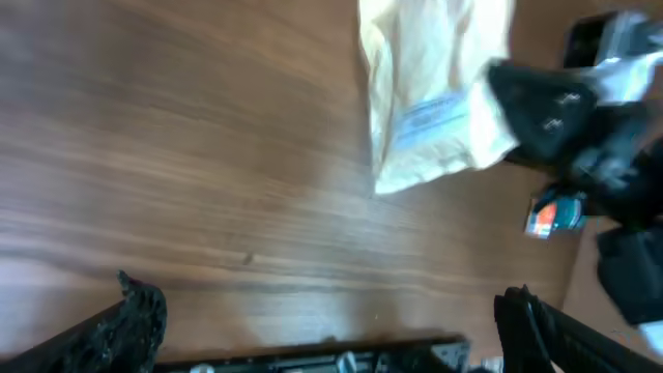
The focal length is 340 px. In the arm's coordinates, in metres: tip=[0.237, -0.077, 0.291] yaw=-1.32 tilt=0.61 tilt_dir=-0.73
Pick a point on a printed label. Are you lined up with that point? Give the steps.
Printed label: pixel (422, 124)
Spot straight below the gripper: (186, 184)
Gap right in the picture ≈ 0.162 m
Gap up in the picture ≈ 0.062 m
Picture right, in the arm's axes = (cos(yaw), sin(yaw)) = (cos(-1.32), sin(-1.32)) = (0.248, -0.969)
Picture up, in the arm's axes = (-sin(yaw), cos(yaw)) = (0.969, 0.248)
Move = gap right × picture right + gap up × picture up = 0.162 × (0.248, -0.969) + 0.062 × (0.969, 0.248) = (0.100, -0.142) m
Target = tip + move = (0.237, -0.077) + (0.100, -0.142) = (0.337, -0.219) m
Length of the move = √(0.100² + (-0.142)²) = 0.174 m
Lined up (within 0.02 m)? 0.174 ≥ 0.02, so no
